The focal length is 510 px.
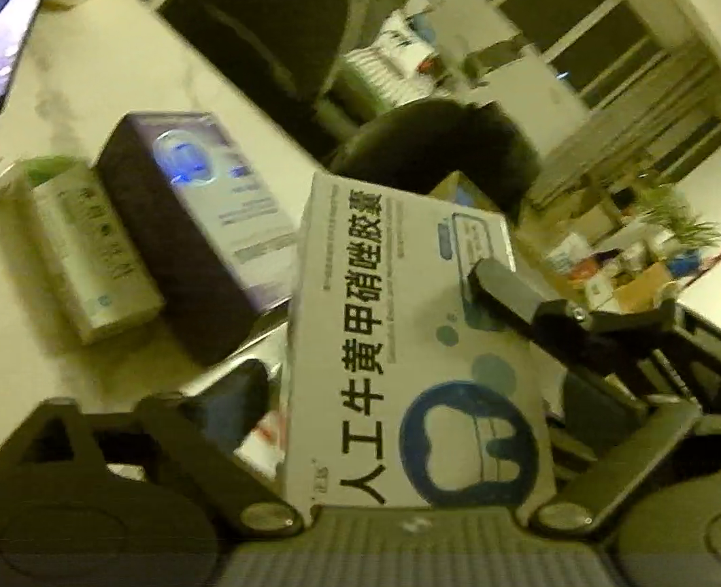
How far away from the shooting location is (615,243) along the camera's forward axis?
11.472ft

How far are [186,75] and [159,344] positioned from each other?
29.3cm

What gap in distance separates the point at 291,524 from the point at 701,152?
457.5cm

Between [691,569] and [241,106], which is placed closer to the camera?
[691,569]

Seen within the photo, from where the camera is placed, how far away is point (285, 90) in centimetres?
104.3

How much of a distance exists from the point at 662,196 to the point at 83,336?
388.0 cm

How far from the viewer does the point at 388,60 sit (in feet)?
8.472

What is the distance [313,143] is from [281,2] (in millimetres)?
335

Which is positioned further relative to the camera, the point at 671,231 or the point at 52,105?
the point at 671,231

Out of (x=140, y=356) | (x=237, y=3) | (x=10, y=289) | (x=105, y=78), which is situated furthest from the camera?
(x=237, y=3)

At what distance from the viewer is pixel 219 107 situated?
1.465ft

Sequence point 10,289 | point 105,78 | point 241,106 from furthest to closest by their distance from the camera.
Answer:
point 241,106 → point 105,78 → point 10,289

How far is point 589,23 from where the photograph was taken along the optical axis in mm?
3674

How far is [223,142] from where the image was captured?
0.302m

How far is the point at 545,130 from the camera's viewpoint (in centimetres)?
411.1

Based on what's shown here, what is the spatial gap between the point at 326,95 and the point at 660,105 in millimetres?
3896

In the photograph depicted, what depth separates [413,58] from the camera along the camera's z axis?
2.683 meters

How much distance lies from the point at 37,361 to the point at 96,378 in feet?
0.107

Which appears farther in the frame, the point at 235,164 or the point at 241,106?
the point at 241,106

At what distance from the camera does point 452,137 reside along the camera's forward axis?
972 mm

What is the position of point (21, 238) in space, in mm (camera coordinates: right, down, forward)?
(-186, -25, 230)

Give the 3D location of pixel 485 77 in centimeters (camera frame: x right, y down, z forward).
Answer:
(102.5, -180.4, 389.7)

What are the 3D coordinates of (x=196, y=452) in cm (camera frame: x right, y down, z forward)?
(-2.7, 2.6, 7.9)
